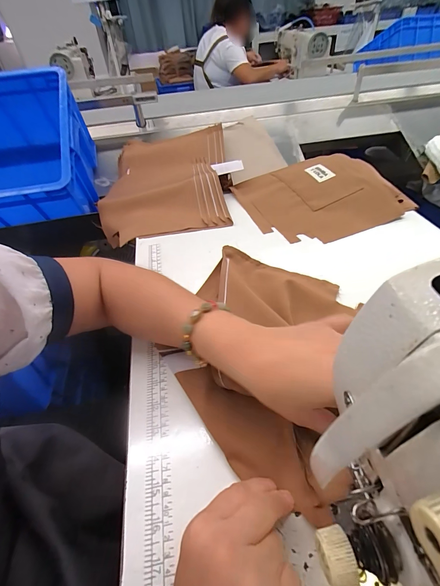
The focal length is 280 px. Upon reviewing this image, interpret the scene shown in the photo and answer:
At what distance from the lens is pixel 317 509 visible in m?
0.23

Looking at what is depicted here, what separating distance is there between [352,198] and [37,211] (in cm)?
64.3

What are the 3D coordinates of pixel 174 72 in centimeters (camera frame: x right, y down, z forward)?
(-33.4, -161.1, 202.6)

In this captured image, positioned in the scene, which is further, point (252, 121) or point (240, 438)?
point (252, 121)

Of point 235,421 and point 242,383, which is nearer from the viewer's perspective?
point 242,383

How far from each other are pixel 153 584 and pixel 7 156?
0.99m

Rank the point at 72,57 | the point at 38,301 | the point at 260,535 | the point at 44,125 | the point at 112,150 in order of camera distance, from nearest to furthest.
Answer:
the point at 260,535 < the point at 38,301 < the point at 44,125 < the point at 112,150 < the point at 72,57

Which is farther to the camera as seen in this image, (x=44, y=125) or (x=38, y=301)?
(x=44, y=125)

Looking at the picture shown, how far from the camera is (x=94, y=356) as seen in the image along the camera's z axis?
922 millimetres

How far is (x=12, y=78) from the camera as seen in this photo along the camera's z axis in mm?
630

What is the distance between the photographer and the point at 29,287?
0.829ft

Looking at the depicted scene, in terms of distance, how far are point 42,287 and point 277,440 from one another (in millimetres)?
267

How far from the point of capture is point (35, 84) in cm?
64.3

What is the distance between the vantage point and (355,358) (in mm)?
117

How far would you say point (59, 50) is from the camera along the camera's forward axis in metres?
1.34

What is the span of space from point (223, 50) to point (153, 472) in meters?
2.04

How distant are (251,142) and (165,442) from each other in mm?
835

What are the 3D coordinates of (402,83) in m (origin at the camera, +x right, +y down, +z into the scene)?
(0.615, -0.708, 0.937)

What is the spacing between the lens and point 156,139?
0.83 meters

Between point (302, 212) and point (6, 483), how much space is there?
0.59 metres

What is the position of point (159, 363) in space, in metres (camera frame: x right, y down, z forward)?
(-0.074, 0.086, 0.340)

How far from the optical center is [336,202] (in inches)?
21.40

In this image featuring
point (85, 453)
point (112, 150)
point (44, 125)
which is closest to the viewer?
point (85, 453)
